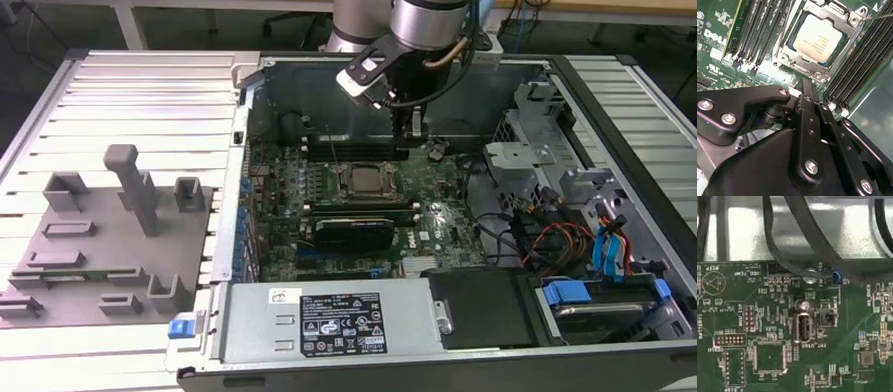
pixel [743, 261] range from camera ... 20.7 cm.
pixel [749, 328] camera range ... 20.5 cm.
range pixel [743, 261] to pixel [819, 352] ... 6.3 cm.
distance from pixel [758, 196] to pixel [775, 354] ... 8.9 cm.
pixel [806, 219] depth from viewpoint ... 14.6 cm.
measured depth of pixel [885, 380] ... 21.1 cm.
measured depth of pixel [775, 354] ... 20.5 cm.
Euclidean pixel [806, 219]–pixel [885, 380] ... 10.8 cm.
